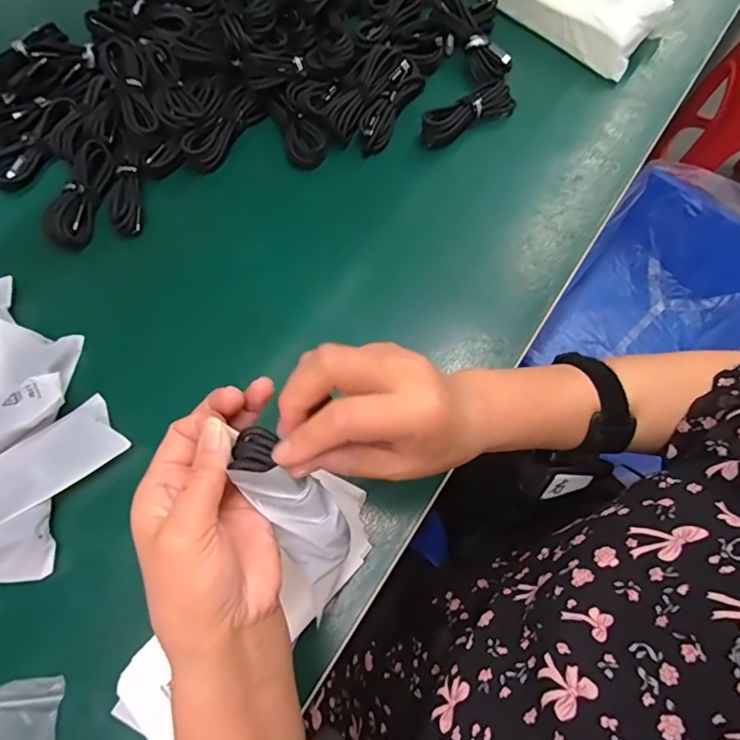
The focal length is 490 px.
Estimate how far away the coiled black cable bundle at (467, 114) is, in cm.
50.5
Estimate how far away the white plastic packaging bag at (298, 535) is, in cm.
27.2
